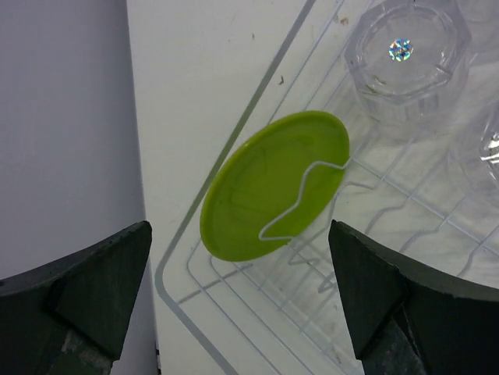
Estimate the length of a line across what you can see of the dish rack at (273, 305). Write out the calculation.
Real span ≈ 27.5 cm
Opposite edges: (226, 143), (469, 280)
Span in pixels = √((469 - 226)² + (280 - 143)²) = 279 px
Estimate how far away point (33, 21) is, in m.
0.38
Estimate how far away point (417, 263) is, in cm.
9.2
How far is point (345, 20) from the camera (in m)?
0.29
